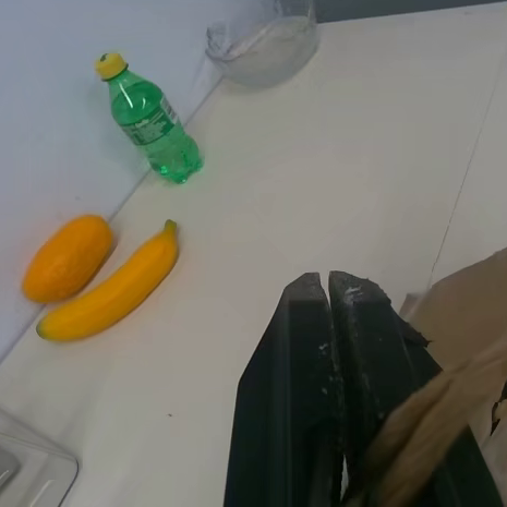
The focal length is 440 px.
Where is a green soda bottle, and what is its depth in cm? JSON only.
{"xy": [143, 113], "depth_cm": 46.6}
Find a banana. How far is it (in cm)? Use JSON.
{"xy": [107, 304], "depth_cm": 41.9}
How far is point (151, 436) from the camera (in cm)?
34.4
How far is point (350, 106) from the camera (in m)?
0.514
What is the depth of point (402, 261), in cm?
35.6
